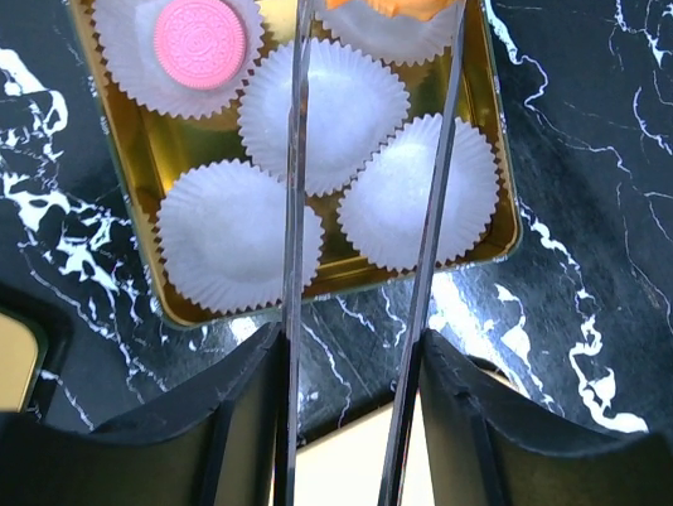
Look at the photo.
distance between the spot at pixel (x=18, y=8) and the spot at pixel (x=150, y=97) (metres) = 0.09
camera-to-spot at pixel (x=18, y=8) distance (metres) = 0.26
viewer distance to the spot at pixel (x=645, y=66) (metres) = 0.26
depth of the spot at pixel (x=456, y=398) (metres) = 0.09
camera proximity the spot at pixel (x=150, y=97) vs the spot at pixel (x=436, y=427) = spot at pixel (x=436, y=427)
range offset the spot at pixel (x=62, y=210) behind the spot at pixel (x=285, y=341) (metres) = 0.13
